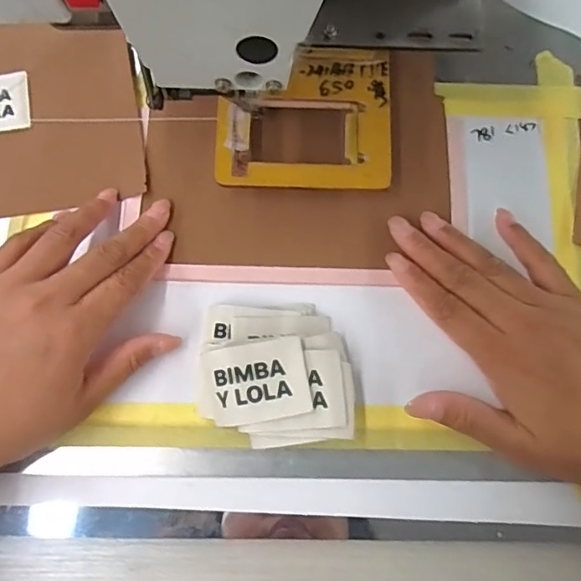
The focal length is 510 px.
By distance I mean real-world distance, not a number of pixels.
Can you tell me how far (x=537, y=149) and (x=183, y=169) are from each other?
0.755 feet

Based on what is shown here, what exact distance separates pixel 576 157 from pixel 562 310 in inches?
4.55

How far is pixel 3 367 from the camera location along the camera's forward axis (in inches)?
9.47

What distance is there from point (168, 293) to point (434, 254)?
0.159 m

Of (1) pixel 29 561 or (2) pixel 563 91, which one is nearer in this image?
(1) pixel 29 561

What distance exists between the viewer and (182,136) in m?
0.330

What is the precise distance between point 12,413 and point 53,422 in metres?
0.022

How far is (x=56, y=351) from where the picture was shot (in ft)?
0.811

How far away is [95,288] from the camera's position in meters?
0.269

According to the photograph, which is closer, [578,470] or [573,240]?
[578,470]

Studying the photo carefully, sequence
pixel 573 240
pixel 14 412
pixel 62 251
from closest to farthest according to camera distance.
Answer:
1. pixel 14 412
2. pixel 62 251
3. pixel 573 240

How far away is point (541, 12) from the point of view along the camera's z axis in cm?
36.0

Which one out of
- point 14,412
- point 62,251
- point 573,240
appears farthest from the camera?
point 573,240

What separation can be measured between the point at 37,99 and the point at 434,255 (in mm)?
273

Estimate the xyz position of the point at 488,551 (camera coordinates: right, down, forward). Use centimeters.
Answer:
(10.9, 14.3, 28.0)

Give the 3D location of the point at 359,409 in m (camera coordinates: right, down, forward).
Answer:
(0.039, 0.068, 0.290)

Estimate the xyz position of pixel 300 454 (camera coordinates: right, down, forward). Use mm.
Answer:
(5, 90, 282)

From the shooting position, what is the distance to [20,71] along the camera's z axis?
0.333 metres

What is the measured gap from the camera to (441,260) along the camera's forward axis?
0.969 feet

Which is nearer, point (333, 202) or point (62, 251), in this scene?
point (62, 251)

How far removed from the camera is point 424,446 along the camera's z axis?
284 mm

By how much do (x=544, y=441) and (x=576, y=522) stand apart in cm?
6.1

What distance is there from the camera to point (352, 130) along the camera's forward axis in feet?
1.027
